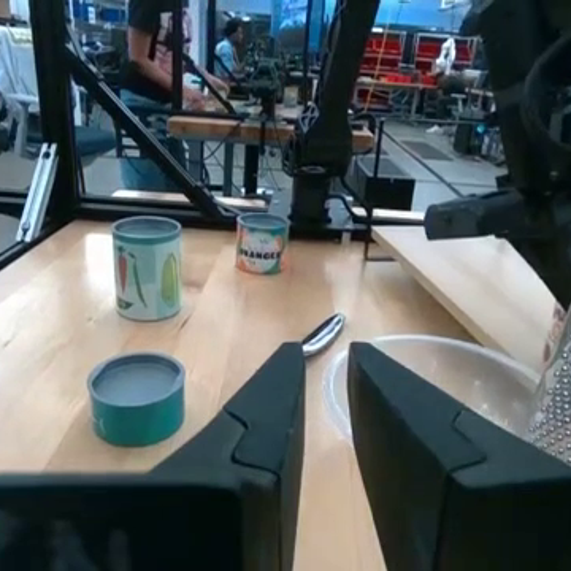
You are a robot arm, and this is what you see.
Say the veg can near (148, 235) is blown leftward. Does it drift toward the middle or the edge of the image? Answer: the edge
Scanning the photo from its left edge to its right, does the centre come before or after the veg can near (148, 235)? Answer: after
